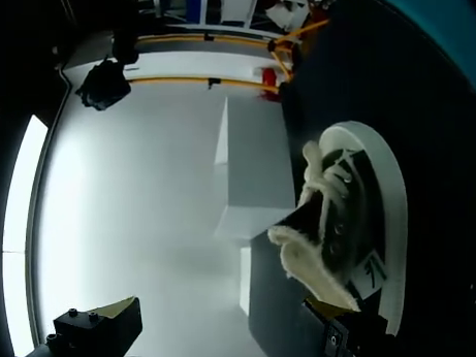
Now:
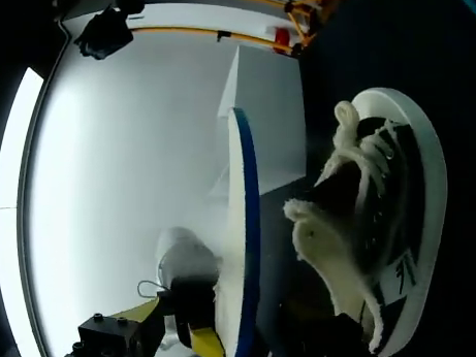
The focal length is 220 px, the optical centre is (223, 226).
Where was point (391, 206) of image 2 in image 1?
[352, 219]
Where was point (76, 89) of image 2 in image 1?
[80, 138]
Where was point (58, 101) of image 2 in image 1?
[62, 150]
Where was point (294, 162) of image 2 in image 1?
[285, 200]
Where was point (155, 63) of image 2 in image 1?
[152, 113]
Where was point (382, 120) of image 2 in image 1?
[341, 151]
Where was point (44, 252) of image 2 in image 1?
[53, 296]
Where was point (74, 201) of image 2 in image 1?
[82, 248]
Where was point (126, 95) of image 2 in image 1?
[127, 145]
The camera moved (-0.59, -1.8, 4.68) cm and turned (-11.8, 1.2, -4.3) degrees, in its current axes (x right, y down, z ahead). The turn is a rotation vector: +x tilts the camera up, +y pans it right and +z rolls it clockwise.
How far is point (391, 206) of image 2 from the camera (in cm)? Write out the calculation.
In image 1: (352, 219)
Lens distortion: too large to triangulate
Depth: about 11.4 cm
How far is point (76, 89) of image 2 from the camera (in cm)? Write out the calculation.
In image 1: (80, 138)
Lens distortion: too large to triangulate
Depth: about 133.9 cm
